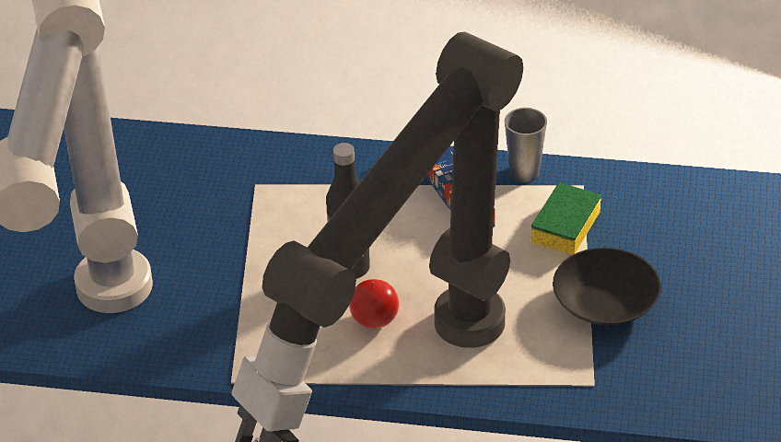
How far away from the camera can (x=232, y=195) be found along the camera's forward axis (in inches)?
126.84

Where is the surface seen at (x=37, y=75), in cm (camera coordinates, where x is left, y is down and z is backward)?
(45.9, -18.9, -267.3)

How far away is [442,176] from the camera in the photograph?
10.436ft

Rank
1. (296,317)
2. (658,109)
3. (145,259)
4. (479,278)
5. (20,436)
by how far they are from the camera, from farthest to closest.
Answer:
(658,109) → (20,436) → (145,259) → (479,278) → (296,317)

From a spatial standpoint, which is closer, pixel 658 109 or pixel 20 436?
pixel 20 436

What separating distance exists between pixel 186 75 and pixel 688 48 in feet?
3.546

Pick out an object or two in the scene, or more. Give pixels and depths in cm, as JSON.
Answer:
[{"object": "cup", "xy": [525, 143], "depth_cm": 316.0}, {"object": "sponge", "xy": [565, 218], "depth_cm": 310.6}]

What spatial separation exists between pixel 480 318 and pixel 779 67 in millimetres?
1648

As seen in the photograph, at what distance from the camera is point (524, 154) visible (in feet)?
10.429

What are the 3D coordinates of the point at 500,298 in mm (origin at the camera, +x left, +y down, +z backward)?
(-160, 113, -2986)

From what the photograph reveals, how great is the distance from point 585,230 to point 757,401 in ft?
1.317

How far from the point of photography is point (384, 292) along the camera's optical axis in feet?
9.712

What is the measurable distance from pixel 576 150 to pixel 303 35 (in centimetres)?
69.6

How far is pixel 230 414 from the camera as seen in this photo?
368.4cm

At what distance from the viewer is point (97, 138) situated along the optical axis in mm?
2840

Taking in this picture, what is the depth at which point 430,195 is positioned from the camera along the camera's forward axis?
3206 mm

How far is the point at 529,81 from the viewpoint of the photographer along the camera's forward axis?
435.9 centimetres
